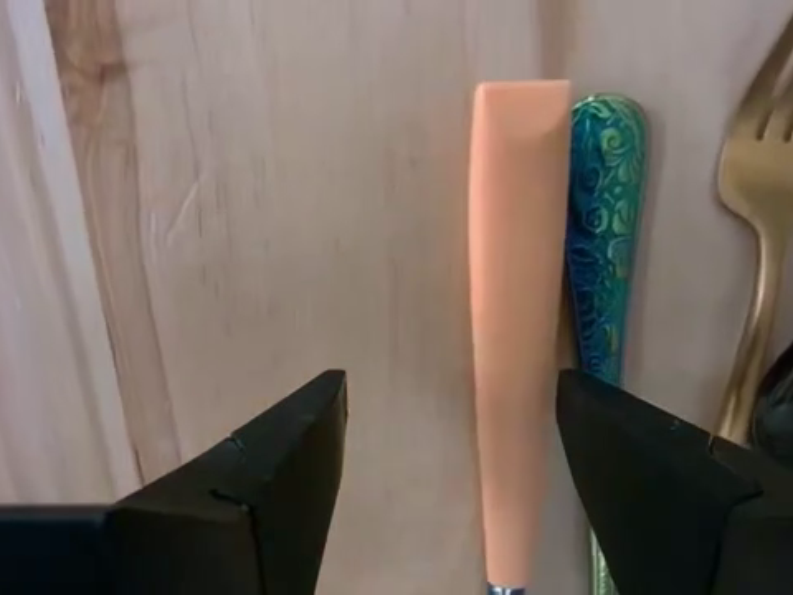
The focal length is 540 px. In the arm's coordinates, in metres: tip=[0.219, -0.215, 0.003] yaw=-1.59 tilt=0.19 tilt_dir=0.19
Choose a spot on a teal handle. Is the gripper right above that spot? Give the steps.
Teal handle: at (602, 232)
Going straight down, the gripper lands at: (455, 369)
Gap right in the image ≈ 0.029 m
Gap up in the image ≈ 0.033 m
Image right, in the arm's axes = (cos(yaw), sin(yaw)) = (cos(-1.59), sin(-1.59)) = (-0.019, -1.000)
Image up, in the arm's axes = (-sin(yaw), cos(yaw)) = (1.000, -0.019)
Move = gap right × image right + gap up × image up = 0.029 × (-0.019, -1.000) + 0.033 × (1.000, -0.019) = (0.032, -0.030) m
Target = tip + move = (0.219, -0.215) + (0.032, -0.030) = (0.251, -0.245) m
Distance to move = √(0.032² + (-0.030)²) = 0.044 m
Lined up (within 0.02 m)? 0.044 ≥ 0.02, so no
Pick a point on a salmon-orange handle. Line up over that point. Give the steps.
Salmon-orange handle: at (519, 314)
Going straight down, the gripper lands at: (455, 369)
Gap right in the image ≈ 0.013 m
Gap up in the image ≈ 0.015 m
Image right, in the arm's axes = (cos(yaw), sin(yaw)) = (cos(-1.59), sin(-1.59)) = (-0.019, -1.000)
Image up, in the arm's axes = (-sin(yaw), cos(yaw)) = (1.000, -0.019)
Move = gap right × image right + gap up × image up = 0.013 × (-0.019, -1.000) + 0.015 × (1.000, -0.019) = (0.015, -0.013) m
Target = tip + move = (0.219, -0.215) + (0.015, -0.013) = (0.234, -0.228) m
Distance to move = √(0.015² + (-0.013)²) = 0.01985 m
Already lined up (within 0.02 m)? 0.01985 < 0.02, so yes
